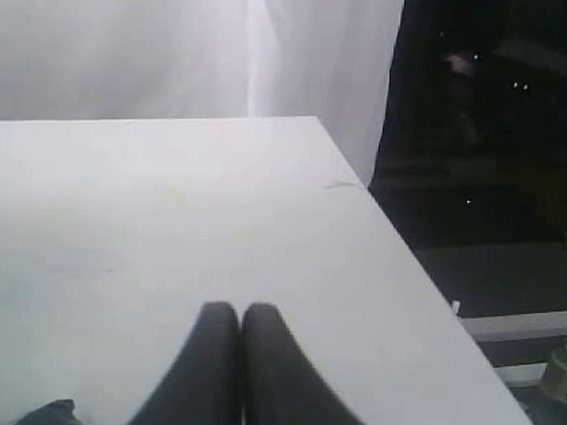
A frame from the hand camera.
Question: Which sits further from the lens, the surface at (x=258, y=52) or the surface at (x=500, y=130)?
A) the surface at (x=258, y=52) B) the surface at (x=500, y=130)
Answer: B

Question: How far is it from the surface at (x=88, y=216) over to the surface at (x=493, y=280)?
A) 2.330 meters B) 4.227 meters C) 0.707 meters D) 1.284 meters
Answer: D

Question: Which is the more distant of the surface at (x=264, y=267) and the surface at (x=209, y=19)?
A) the surface at (x=264, y=267) B) the surface at (x=209, y=19)
Answer: B

